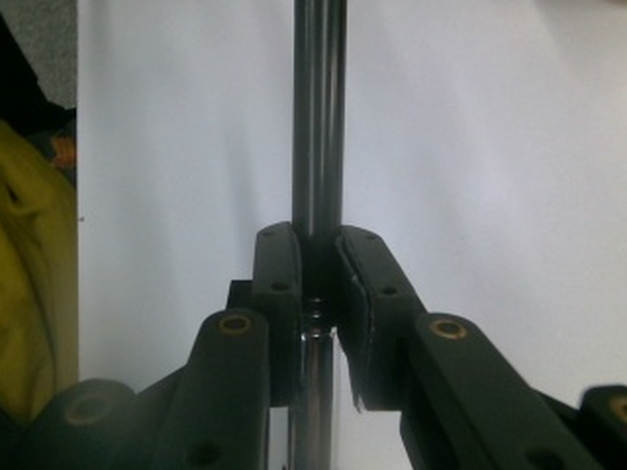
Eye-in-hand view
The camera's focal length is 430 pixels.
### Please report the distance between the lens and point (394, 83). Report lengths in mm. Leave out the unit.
226

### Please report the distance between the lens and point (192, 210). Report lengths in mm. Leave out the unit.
207

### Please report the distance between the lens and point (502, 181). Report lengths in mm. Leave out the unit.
210

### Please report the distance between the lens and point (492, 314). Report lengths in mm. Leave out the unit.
192

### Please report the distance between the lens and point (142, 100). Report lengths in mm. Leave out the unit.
225

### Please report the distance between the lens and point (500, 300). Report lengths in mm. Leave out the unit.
194

